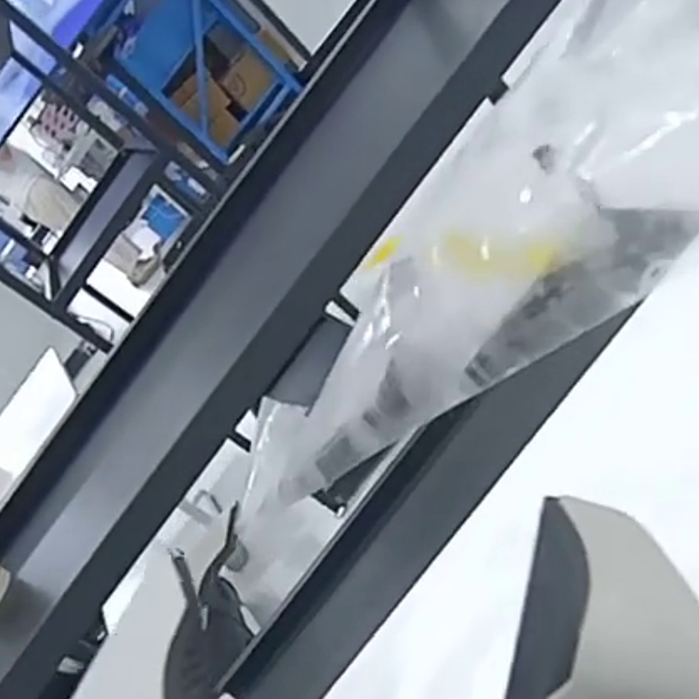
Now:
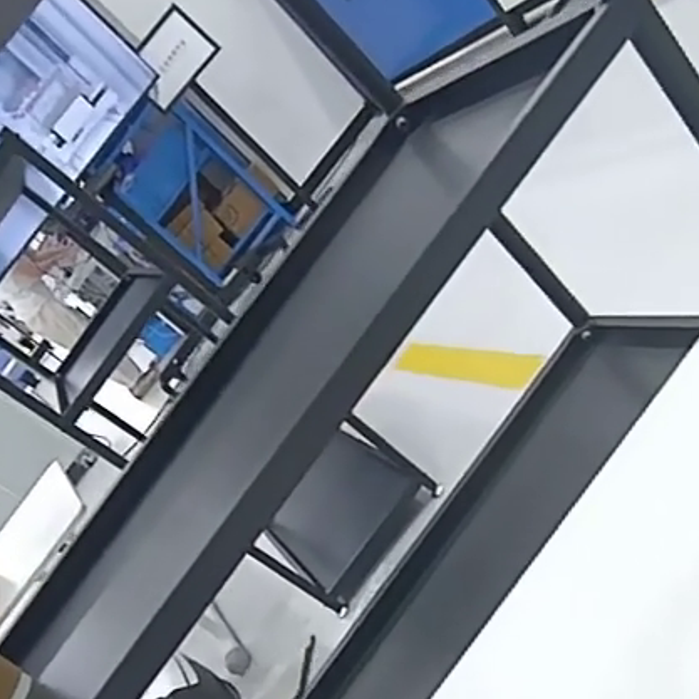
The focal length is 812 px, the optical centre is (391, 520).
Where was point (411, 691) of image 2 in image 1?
[397, 586]
